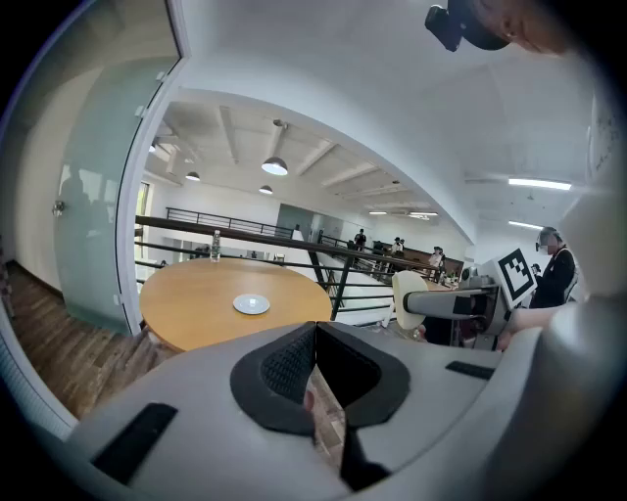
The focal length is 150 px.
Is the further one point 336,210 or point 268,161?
point 336,210

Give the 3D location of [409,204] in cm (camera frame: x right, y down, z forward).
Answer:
(393.7, -187.8, 545.4)

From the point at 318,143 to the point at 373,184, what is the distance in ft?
9.296

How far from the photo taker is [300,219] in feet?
22.065

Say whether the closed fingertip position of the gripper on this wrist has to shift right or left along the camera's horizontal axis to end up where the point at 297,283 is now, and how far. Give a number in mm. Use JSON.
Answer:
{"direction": "left", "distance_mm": 126}

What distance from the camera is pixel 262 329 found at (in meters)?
0.456

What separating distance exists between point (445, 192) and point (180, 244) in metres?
8.831

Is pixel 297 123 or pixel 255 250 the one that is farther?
pixel 255 250

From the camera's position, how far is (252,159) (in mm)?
5236

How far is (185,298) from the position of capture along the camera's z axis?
471 mm

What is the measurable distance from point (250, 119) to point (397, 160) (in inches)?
146.90

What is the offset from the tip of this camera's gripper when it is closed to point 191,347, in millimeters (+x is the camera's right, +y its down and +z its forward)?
(-350, 222, 179)

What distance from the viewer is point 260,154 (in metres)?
4.754

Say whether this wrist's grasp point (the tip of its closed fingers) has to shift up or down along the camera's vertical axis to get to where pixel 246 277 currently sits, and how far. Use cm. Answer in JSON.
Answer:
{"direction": "down", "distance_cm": 12.4}

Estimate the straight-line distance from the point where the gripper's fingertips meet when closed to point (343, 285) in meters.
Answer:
1.641

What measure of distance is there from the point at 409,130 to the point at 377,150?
2.780 ft

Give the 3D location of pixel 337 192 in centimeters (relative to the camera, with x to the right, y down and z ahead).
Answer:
(108.9, -276.5, 691.0)

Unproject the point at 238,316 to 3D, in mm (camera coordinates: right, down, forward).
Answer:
(-287, 256, 488)

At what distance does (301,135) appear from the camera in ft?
11.881

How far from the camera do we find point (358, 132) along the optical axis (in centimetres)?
134.9

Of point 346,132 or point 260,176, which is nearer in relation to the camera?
point 346,132

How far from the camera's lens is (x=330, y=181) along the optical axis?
6.193m

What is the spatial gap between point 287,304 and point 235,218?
649.3 centimetres

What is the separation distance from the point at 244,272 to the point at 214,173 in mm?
6783

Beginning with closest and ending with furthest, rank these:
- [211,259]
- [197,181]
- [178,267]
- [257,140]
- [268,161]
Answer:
1. [178,267]
2. [211,259]
3. [268,161]
4. [257,140]
5. [197,181]

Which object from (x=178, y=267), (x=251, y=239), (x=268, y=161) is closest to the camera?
(x=178, y=267)

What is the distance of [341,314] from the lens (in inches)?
73.53
